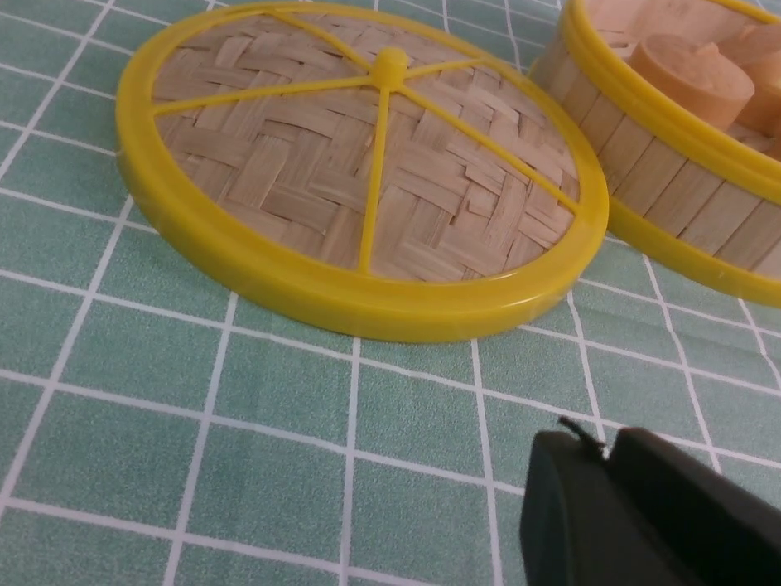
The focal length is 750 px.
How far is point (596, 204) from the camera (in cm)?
32.3
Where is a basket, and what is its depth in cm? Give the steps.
Location: (363, 174)
Endpoints: (118, 92), (596, 251)
Size in the image = sqrt((596 - 118)**2 + (251 - 92)**2) = 504 px
Actual size ~ 20.5 cm
Distance from the camera = focal length * actual size / size in the image = 750 * 20.5 / 504 = 30.5 cm
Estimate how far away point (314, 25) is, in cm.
35.0
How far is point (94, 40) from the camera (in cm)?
35.6
